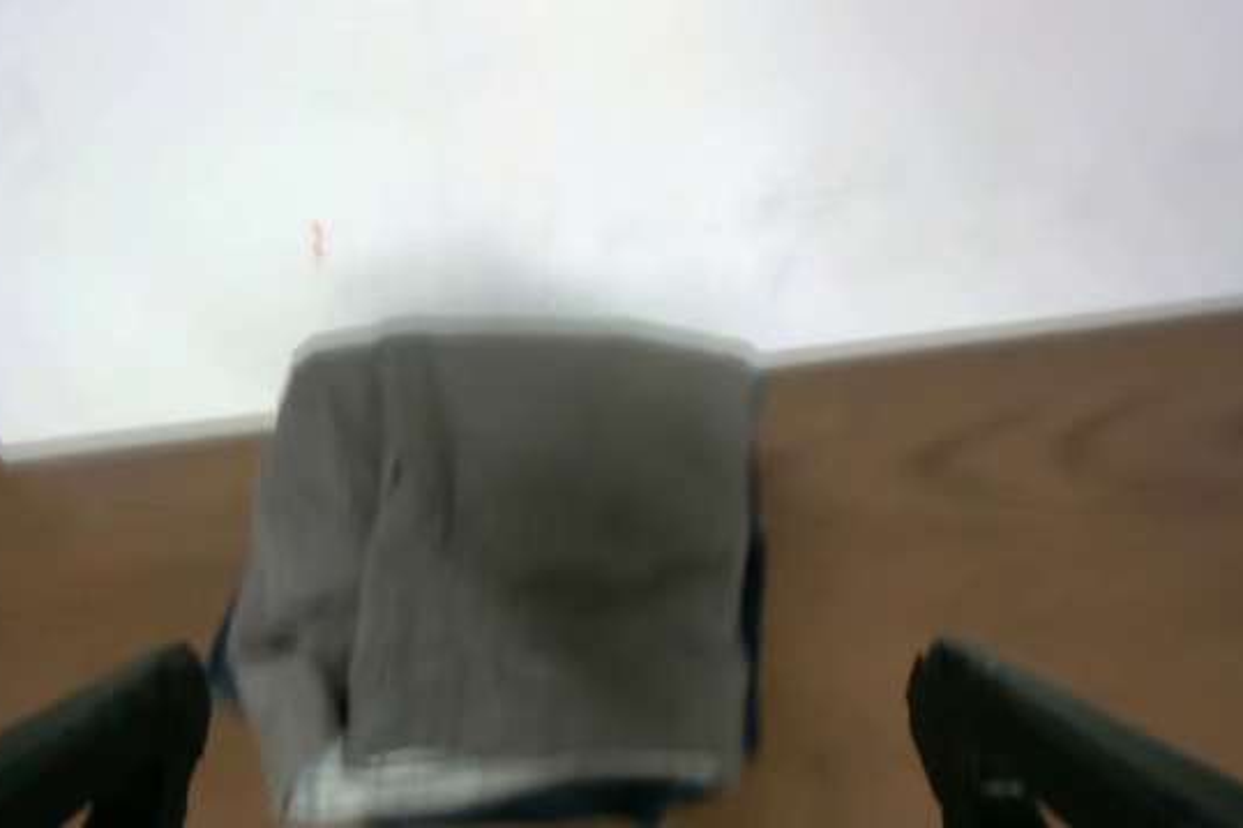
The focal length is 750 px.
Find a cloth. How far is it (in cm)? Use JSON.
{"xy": [487, 616], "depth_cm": 38.3}
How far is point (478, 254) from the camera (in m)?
0.477
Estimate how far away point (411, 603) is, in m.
0.388
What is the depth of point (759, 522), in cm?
49.1
